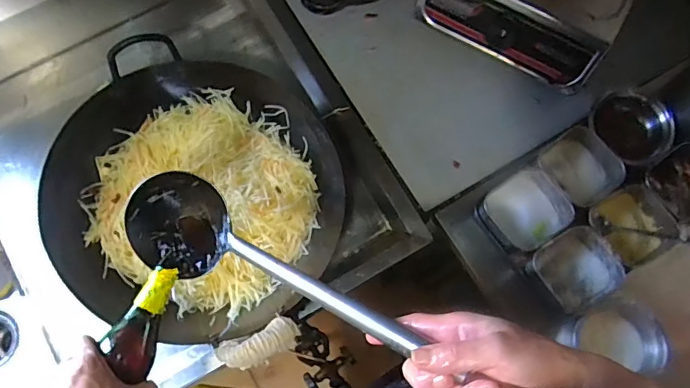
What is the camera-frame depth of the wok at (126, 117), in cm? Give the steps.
Edge pixels: (163, 34), (163, 342)
True size parallel to the image plane ~ 42.0 cm
Apparent size = 342 - 34 = 308 px
Focal length ~ 480 px
Distance from the camera = focal length * true size / apparent size = 480 * 42.0 / 308 = 65.5 cm
